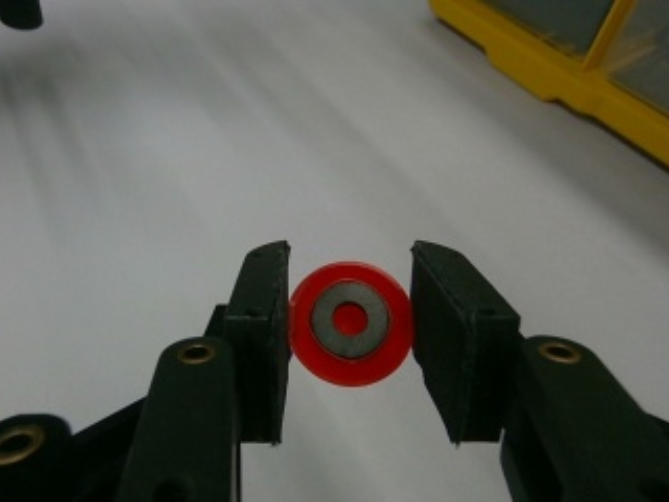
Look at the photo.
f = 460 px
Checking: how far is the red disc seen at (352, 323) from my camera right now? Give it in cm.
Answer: 9.2 centimeters
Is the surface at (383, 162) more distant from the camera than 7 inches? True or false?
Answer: True
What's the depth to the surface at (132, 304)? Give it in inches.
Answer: 8.1 inches
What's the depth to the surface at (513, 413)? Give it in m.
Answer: 0.073 meters
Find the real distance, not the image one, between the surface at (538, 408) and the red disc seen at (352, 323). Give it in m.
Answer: 0.038 meters
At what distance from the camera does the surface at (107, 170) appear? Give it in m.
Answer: 0.256 meters
